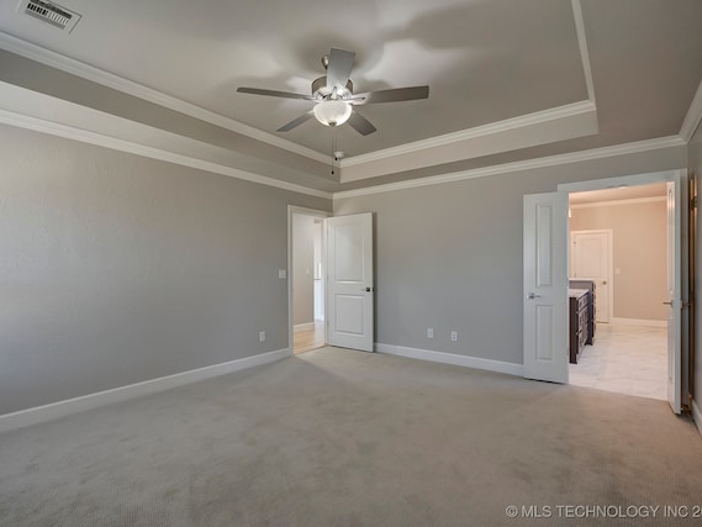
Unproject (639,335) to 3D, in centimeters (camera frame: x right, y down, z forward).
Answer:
(509, 127, 674)

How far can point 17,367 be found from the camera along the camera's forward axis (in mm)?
2740

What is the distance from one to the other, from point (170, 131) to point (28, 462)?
2636mm

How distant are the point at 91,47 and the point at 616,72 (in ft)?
11.0

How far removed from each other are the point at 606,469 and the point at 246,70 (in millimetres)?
3607

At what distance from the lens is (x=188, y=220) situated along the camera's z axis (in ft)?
12.8

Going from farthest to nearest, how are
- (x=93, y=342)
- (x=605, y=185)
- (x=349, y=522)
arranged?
(x=605, y=185) → (x=93, y=342) → (x=349, y=522)

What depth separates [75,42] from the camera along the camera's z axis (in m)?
2.31

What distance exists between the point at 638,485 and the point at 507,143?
9.72 ft

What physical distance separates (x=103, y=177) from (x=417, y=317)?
12.9 feet

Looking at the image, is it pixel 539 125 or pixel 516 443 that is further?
pixel 539 125

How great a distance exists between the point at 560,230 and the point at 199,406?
395 cm

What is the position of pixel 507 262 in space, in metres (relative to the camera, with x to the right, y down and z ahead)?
(1.81, -0.01, 4.34)

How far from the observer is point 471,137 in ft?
13.1

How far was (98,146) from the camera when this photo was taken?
3165 millimetres

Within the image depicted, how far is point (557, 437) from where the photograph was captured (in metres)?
2.73

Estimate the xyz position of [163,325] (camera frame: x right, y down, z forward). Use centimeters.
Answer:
(-193, 63, 368)

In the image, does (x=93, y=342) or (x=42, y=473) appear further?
(x=93, y=342)

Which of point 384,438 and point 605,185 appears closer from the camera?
point 384,438

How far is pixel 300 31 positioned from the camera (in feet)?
7.51

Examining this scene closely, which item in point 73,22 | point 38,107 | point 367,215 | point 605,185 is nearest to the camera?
point 73,22

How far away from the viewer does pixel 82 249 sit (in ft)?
10.1

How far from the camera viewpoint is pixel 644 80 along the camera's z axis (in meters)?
2.45
